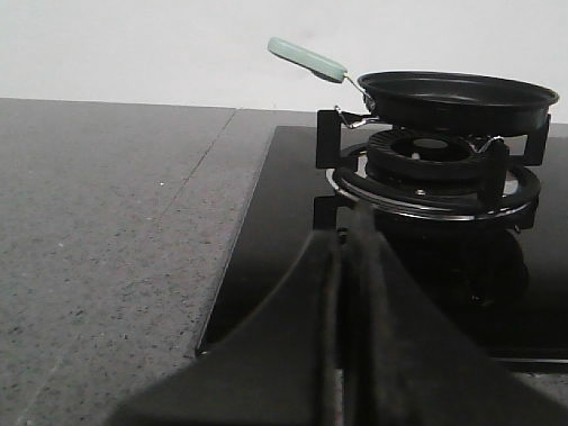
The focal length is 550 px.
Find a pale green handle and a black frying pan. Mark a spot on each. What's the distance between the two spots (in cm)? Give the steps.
Pale green handle: at (324, 68), depth ≈ 42.2 cm
Black frying pan: at (465, 105), depth ≈ 38.5 cm
Gap in the image plane ≈ 10.5 cm
Depth gap = 42.2 − 38.5 = 3.7 cm
Distance = √(gap in the image plane² + depth gap²) = √(10.5² + 3.7²) = 11.1 cm
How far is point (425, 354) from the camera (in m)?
0.07
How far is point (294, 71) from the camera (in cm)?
72.5
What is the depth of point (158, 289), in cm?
30.8
